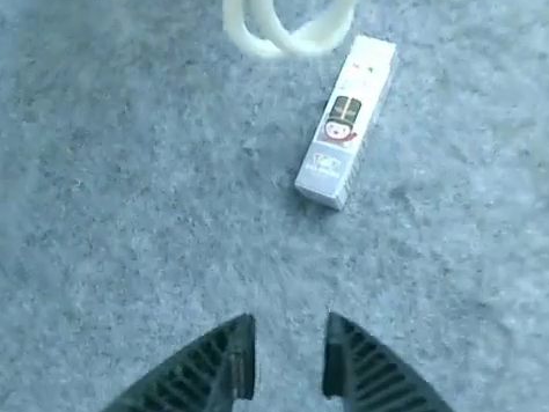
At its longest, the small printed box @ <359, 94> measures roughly 6.1 cm.
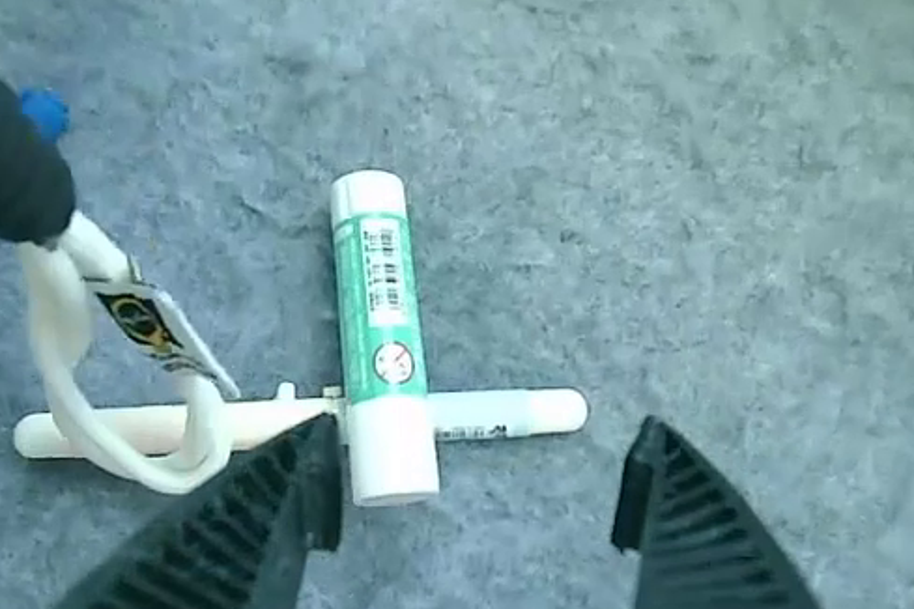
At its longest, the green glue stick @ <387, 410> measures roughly 8.1 cm.
